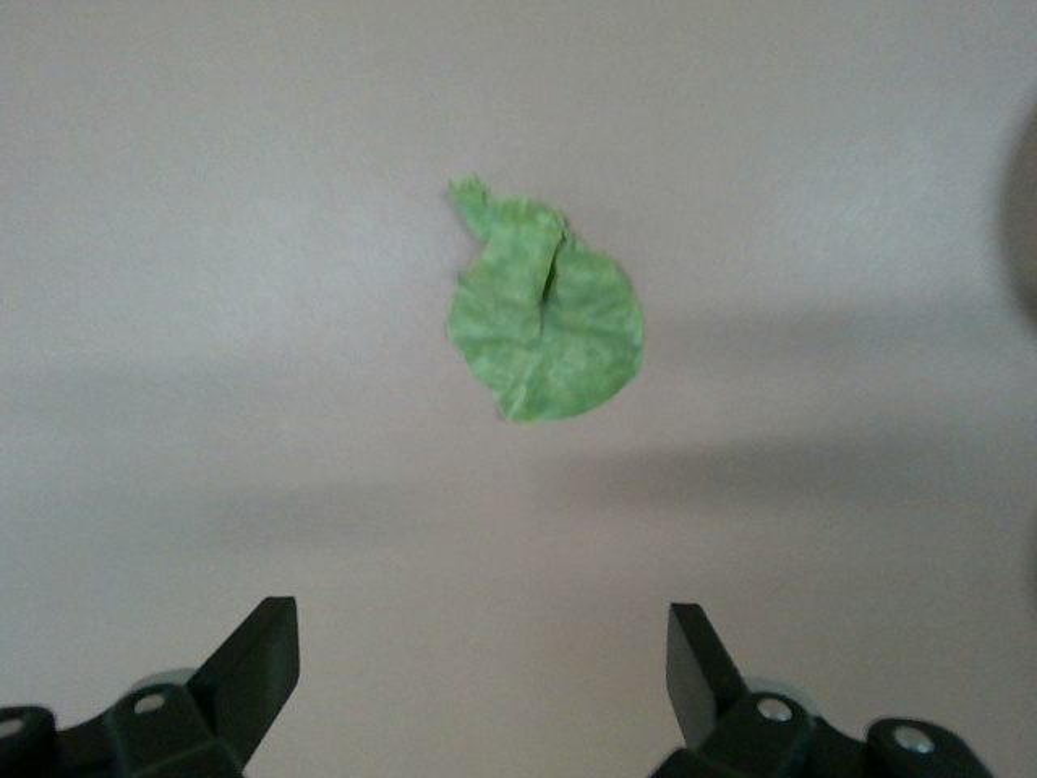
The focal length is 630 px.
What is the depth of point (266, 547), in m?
0.397
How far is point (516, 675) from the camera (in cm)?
39.9
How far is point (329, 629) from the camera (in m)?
0.403
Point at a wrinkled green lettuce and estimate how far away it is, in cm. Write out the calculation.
Position in the image: (545, 328)
Opposite edges: (544, 420), (546, 207)
Size in pixels = sqrt((546 - 544)^2 + (420 - 207)^2) = 213 px
Real size: about 12.1 cm
Depth = focal length * real size / size in pixels = 630 * 12.1 / 213 = 35.8 cm
